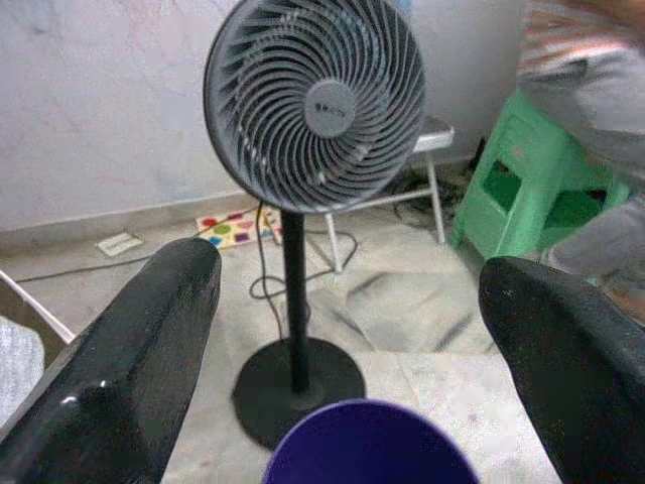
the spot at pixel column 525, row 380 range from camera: 8cm.
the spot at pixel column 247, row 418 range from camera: 86cm.
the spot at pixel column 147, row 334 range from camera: 6cm.
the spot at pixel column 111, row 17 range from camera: 107cm.
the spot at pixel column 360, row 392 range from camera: 91cm.
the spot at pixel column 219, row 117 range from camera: 43cm.
